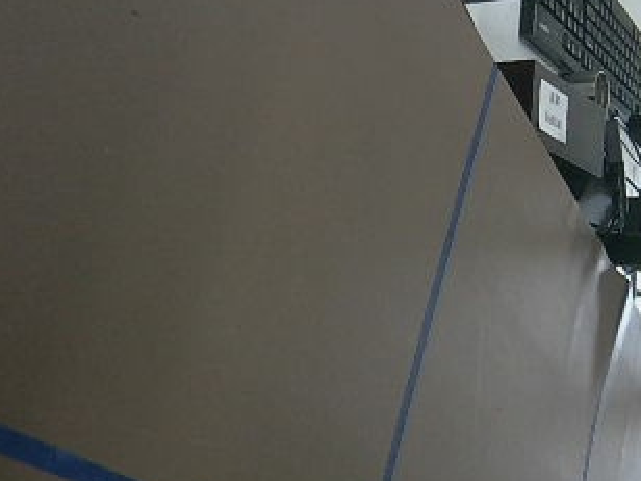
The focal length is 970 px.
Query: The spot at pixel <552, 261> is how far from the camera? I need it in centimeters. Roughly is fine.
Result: roughly 86 centimeters
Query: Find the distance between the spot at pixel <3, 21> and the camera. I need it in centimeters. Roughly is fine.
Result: roughly 37 centimeters
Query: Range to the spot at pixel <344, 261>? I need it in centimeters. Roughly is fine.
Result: roughly 57 centimeters
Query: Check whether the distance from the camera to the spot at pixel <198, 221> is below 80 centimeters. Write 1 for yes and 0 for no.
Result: 1
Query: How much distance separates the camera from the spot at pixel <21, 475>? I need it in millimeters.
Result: roughly 384 millimeters
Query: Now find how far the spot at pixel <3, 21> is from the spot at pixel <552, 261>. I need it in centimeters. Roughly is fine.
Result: roughly 60 centimeters
